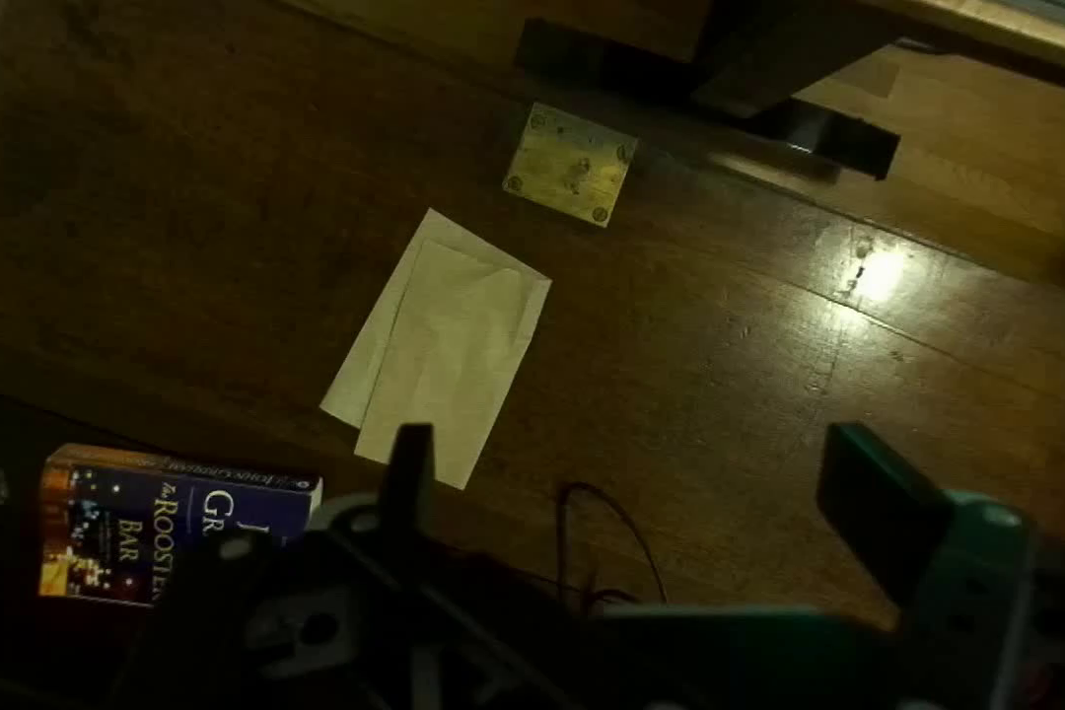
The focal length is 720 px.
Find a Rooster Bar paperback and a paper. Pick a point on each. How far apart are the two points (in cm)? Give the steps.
Rooster Bar paperback: at (135, 504), depth ≈ 51.0 cm
Paper: at (442, 341), depth ≈ 52.6 cm
Gap across the image ≈ 24.3 cm
Depth gap = 52.6 - 51.0 = 1.6 cm
Straight-line distance = √(gap across the image² + depth gap²) = √(24.3² + 1.6²) = 24.4 cm
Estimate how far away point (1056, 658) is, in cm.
11.5
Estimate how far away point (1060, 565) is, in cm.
11.1
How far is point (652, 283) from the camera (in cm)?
52.6
